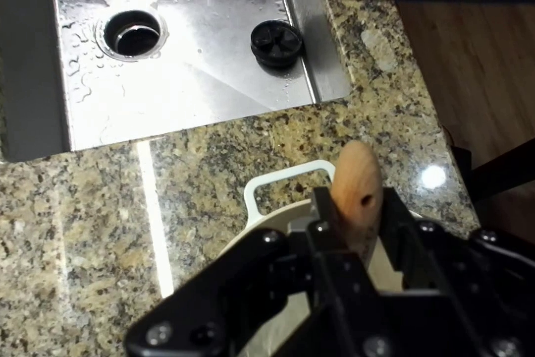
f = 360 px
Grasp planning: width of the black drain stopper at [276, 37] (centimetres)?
Just about 8.4 centimetres.
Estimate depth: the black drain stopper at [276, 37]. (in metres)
Depth: 0.600 metres.
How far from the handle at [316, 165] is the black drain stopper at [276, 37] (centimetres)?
Best guess: 37.2 centimetres.
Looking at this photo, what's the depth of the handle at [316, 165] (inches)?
That's 12.0 inches.
